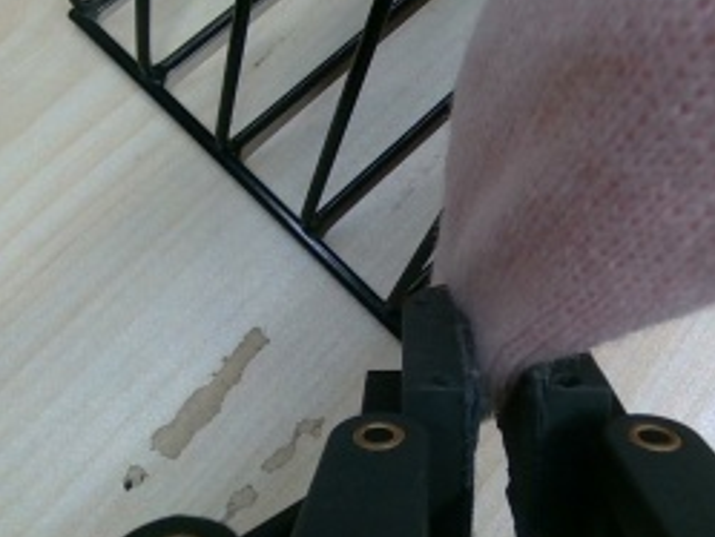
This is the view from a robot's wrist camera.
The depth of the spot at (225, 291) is 173 mm.
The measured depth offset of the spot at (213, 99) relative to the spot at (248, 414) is 27 mm.
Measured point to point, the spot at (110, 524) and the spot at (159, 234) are 76 mm apart.
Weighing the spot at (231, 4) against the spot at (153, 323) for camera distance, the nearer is the spot at (153, 323).
